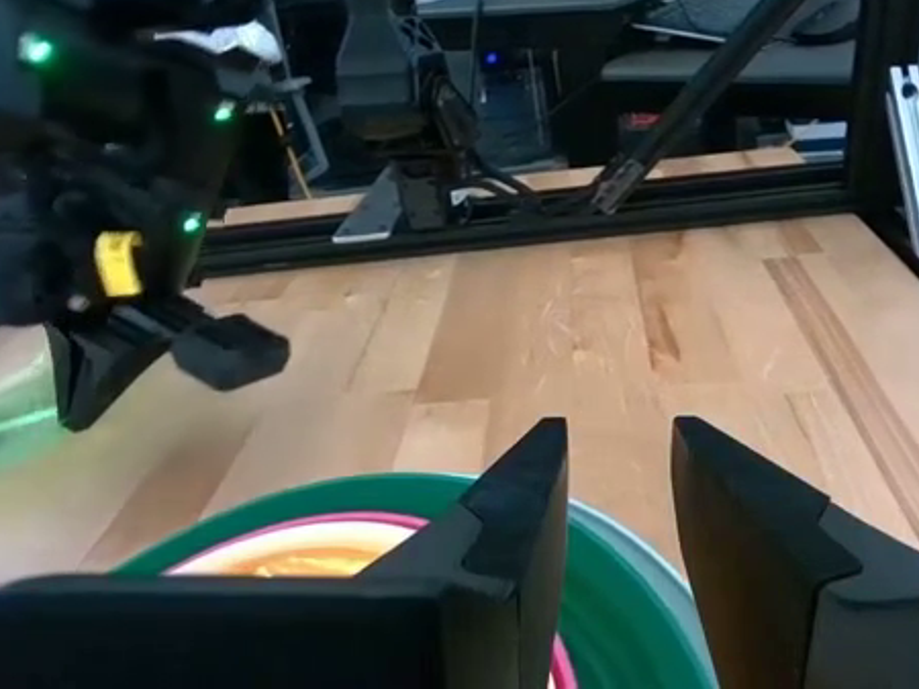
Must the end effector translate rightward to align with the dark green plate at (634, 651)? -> yes
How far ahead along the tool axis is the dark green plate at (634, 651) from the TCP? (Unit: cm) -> 6.9 centimetres
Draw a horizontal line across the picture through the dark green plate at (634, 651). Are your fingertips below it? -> no
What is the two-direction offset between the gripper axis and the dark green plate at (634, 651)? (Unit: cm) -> right: 1.5 centimetres, then down: 11.6 centimetres
